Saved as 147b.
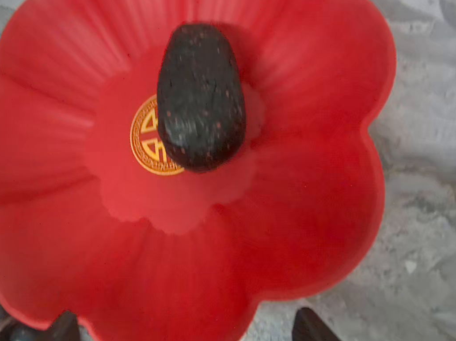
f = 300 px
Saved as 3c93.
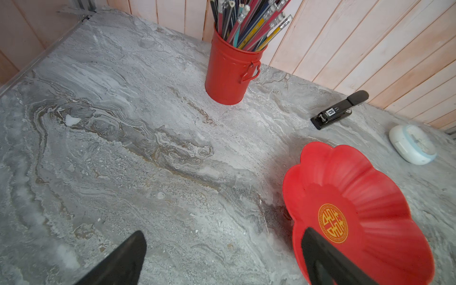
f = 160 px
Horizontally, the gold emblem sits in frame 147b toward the left.
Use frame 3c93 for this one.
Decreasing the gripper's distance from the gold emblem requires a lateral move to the right.
